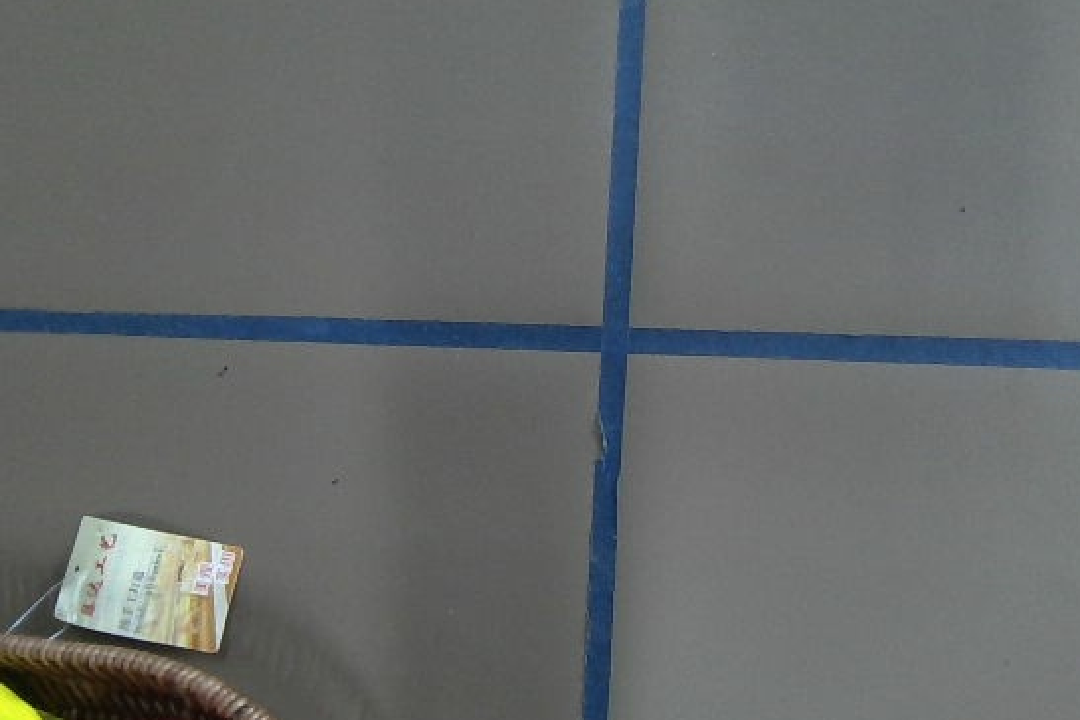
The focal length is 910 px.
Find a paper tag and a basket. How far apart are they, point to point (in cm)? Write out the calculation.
Paper tag: pixel (139, 582), depth ≈ 36.0 cm
Basket: pixel (99, 685), depth ≈ 33.8 cm
Offset in the image plane ≈ 3.5 cm
Depth offset = 36.0 - 33.8 = 2.2 cm
Straight-line distance = √(offset in the image plane² + depth offset²) = √(3.5² + 2.2²) = 4.1 cm
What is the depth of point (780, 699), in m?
0.341
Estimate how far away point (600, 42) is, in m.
0.352
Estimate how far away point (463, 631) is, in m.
0.355
